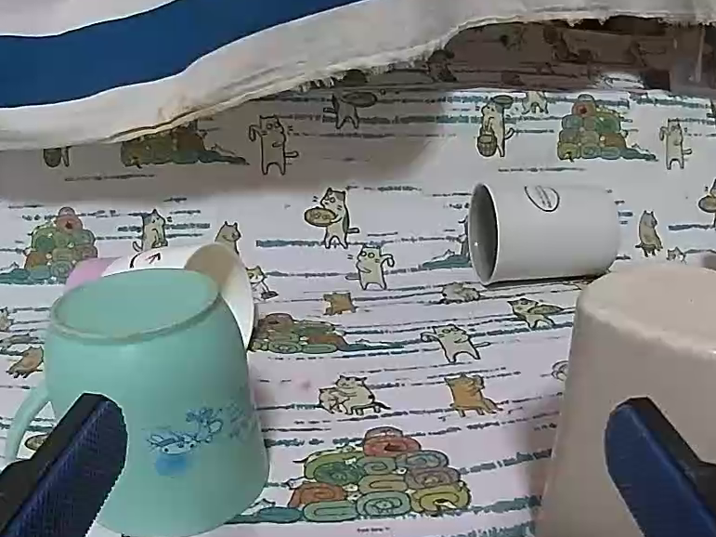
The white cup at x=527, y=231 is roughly 0.074 metres across.
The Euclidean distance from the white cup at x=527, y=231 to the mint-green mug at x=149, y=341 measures 0.307 metres.
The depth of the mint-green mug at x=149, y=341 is 0.185 metres.
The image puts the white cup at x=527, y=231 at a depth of 0.417 metres.
